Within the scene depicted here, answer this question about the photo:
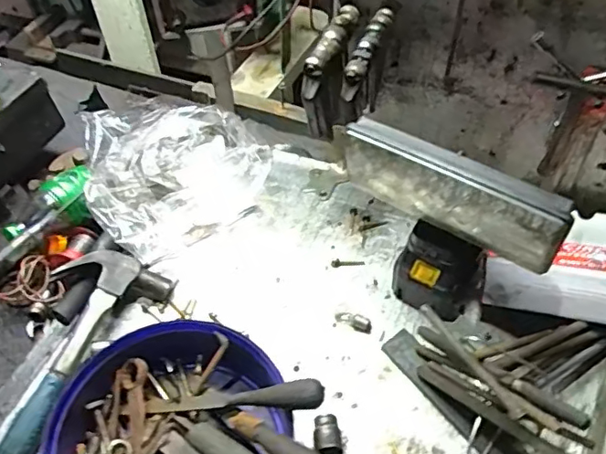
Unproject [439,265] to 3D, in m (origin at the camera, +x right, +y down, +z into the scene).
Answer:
(0.151, 0.043, 0.616)

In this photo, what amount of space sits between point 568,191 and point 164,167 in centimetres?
53.1

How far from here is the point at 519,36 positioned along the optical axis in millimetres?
593

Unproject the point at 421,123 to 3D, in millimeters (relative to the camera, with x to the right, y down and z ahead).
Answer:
(153, -133, 720)

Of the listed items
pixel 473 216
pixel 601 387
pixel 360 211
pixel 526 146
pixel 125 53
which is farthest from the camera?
pixel 125 53

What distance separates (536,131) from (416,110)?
145 mm

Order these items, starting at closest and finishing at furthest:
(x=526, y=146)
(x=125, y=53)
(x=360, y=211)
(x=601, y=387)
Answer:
(x=601, y=387)
(x=526, y=146)
(x=360, y=211)
(x=125, y=53)

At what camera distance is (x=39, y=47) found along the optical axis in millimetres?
1375

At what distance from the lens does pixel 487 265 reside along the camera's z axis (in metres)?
0.611

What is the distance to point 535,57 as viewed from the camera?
60.0 cm

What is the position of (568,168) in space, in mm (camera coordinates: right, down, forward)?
(328, -72, 689)

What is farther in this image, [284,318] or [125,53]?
[125,53]

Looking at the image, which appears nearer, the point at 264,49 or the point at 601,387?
the point at 601,387

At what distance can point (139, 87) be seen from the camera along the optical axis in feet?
3.279

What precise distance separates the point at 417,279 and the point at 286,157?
0.320m

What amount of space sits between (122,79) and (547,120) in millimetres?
725

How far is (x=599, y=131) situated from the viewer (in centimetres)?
63.3

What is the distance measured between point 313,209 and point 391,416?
0.308 meters

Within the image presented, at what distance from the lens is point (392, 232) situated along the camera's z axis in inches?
29.92

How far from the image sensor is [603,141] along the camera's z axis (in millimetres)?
641

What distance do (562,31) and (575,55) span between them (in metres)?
0.032

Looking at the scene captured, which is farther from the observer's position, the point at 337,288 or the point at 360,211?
the point at 360,211

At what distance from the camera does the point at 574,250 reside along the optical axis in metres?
0.608
